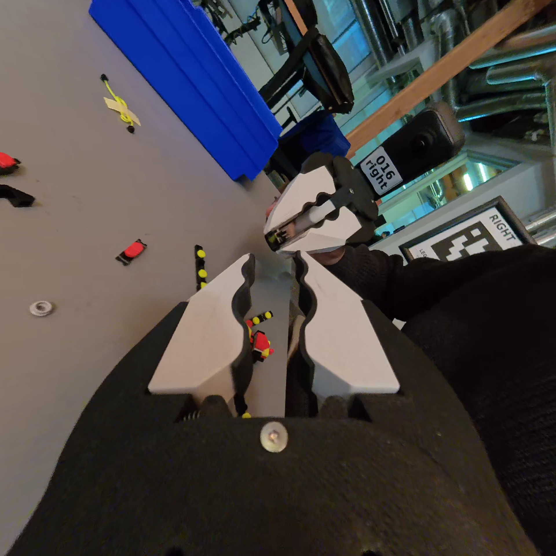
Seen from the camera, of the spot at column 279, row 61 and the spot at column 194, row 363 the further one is the spot at column 279, row 61.
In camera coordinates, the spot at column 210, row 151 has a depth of 39.2 cm.
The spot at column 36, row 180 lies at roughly 15.0 cm from the camera.
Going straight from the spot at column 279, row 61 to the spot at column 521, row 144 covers 446.3 cm.
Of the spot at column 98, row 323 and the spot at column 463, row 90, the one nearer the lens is the spot at column 98, row 323.
